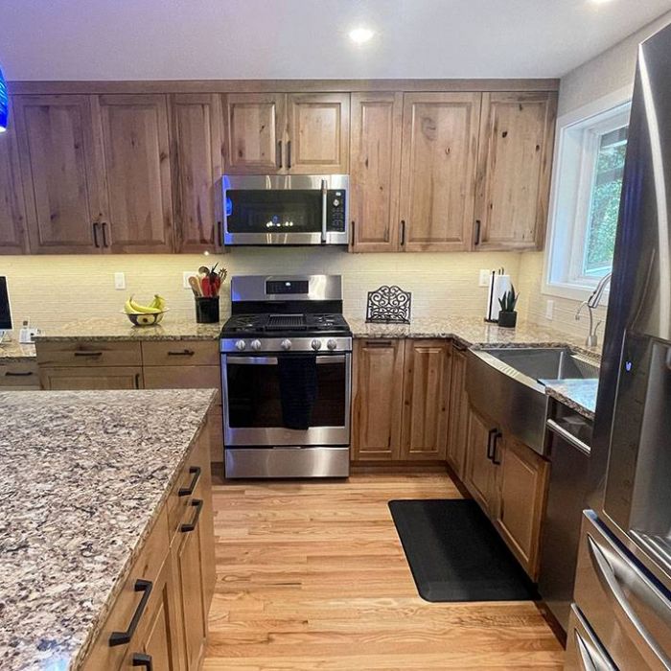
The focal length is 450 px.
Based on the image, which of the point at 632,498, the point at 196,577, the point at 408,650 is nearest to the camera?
the point at 632,498

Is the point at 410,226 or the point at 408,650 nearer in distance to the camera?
the point at 408,650

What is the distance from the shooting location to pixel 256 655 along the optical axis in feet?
5.25

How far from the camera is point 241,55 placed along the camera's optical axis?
2303mm

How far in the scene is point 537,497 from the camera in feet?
5.70

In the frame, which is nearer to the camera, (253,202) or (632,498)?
(632,498)

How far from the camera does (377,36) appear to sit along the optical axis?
2117mm

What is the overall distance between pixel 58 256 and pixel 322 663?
9.45 feet

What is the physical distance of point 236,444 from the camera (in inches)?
107

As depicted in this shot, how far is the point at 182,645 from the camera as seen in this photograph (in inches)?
45.9

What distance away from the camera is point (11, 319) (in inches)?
122

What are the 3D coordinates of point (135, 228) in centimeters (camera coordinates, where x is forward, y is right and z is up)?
(280, -124, 67)

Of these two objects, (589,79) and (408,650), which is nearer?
(408,650)

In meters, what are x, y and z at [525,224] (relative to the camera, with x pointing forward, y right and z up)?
(2.84, 1.20, 0.70)

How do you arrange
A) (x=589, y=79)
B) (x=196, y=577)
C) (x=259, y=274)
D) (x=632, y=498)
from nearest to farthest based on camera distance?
(x=632, y=498)
(x=196, y=577)
(x=589, y=79)
(x=259, y=274)

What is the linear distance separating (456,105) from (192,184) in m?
1.67

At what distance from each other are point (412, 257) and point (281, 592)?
2199mm

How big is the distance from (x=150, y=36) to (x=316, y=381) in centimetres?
190

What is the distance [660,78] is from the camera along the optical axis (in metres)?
0.91

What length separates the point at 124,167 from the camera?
274 centimetres

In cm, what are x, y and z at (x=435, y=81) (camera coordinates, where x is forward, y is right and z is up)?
(268, 60, 151)

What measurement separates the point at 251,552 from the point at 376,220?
6.52 feet

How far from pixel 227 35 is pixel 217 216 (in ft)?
3.24
